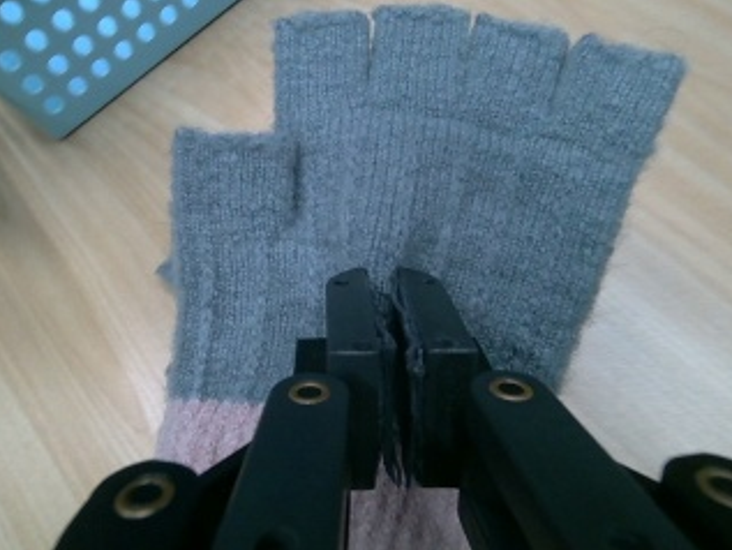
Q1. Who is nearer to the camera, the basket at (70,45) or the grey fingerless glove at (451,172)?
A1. Between the basket at (70,45) and the grey fingerless glove at (451,172), the lens is nearest to the grey fingerless glove.

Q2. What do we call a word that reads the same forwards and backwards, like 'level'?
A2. It is called a palindrome.

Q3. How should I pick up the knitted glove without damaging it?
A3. Grip a fold of the fabric gently and lift slowly so the knit doesn't snag or stretch.

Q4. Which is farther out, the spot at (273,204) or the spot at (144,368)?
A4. Between the spot at (273,204) and the spot at (144,368), the one lying at greater depth is the spot at (144,368).

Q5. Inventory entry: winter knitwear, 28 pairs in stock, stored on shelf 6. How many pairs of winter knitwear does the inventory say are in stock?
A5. The inventory lists 28 pairs in stock.

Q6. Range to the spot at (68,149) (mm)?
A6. The depth of the spot at (68,149) is 260 mm.

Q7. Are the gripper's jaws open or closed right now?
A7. The jaws are closed, or very nearly so.

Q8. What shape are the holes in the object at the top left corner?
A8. The holes are round.

